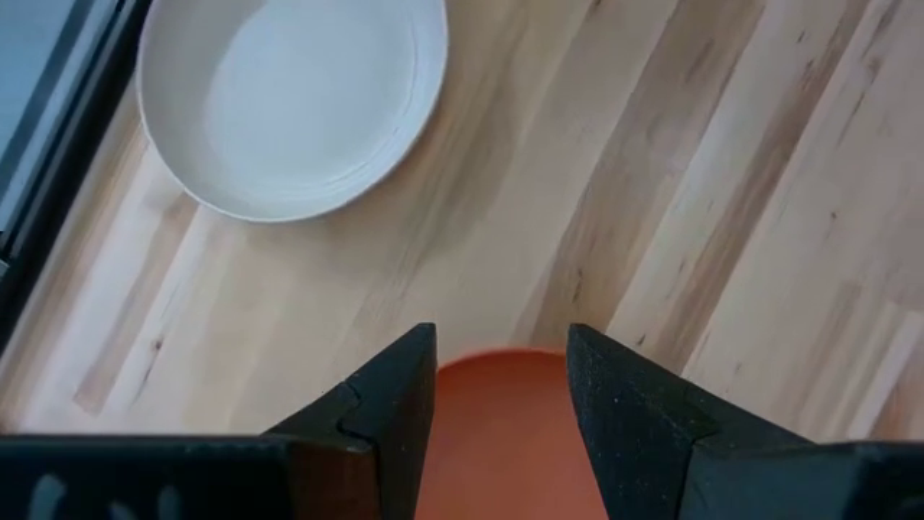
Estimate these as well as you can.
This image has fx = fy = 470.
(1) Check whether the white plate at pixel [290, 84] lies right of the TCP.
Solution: No
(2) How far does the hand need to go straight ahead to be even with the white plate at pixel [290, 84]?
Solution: Approx. 8.9 inches
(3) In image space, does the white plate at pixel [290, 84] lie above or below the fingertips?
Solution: Above
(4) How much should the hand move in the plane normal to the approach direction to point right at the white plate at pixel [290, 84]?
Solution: 4.9 inches to the left / 2.4 inches up
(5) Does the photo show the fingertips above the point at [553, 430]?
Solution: Yes
